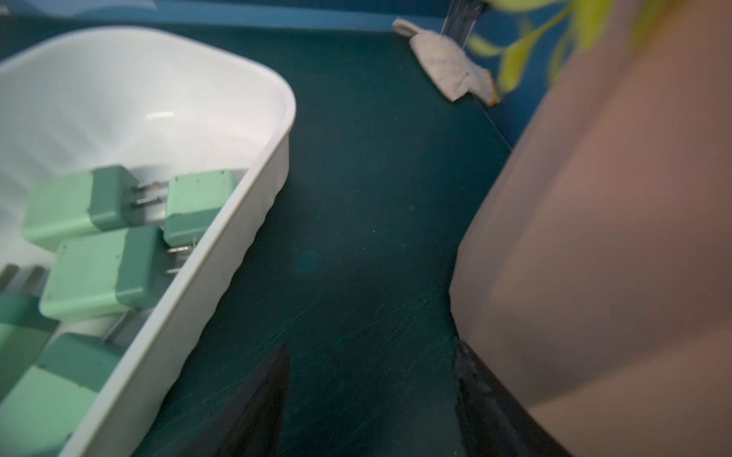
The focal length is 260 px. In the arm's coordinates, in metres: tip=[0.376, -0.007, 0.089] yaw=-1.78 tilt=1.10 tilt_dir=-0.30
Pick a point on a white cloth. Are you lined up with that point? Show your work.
White cloth: pixel (447, 67)
Where the gripper would land if lowered vertically: (353, 386)
Offset right in the picture: about 0.110 m
Offset up in the picture: about 0.337 m
Picture right, in the arm's axes = (cos(yaw), sin(yaw)) = (cos(-1.78), sin(-1.78)) = (-0.208, -0.978)
Picture up, in the arm's axes = (-sin(yaw), cos(yaw)) = (0.978, -0.208)
Move = offset right * picture right + offset up * picture up = 0.110 * (-0.208, -0.978) + 0.337 * (0.978, -0.208) = (0.307, -0.178) m
Goal = tip + move = (0.376, -0.007) + (0.307, -0.178) = (0.683, -0.185) m
Distance to move = sqrt(0.307^2 + (-0.178)^2) = 0.355 m
Lined up (within 0.02 m)? 0.355 >= 0.02, so no
